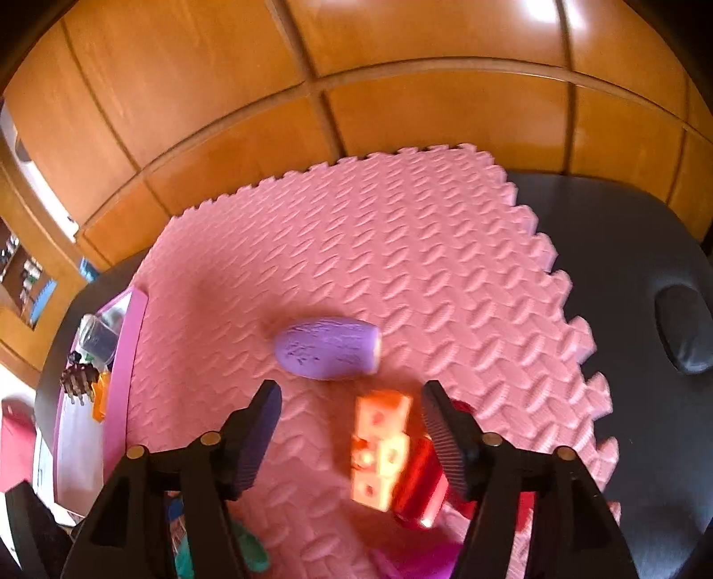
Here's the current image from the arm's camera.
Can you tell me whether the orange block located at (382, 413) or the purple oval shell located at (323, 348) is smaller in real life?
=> orange block
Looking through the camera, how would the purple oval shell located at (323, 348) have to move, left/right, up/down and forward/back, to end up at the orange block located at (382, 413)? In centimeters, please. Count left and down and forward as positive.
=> -3.1, 2.4, -4.5
